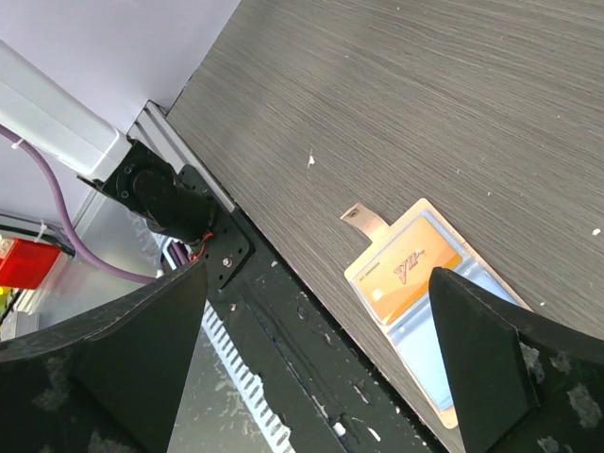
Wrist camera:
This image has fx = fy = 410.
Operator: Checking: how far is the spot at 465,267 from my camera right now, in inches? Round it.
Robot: Approximately 12 inches.
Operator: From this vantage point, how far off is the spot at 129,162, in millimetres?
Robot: Looks like 415 millimetres.
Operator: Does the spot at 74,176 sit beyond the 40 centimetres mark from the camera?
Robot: yep
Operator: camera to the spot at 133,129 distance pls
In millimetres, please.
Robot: Close to 729 millimetres.
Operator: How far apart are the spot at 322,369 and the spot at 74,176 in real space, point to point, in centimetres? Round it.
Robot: Somewhere around 58 centimetres.
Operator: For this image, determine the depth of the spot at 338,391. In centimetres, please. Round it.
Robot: I'd estimate 36 centimetres.
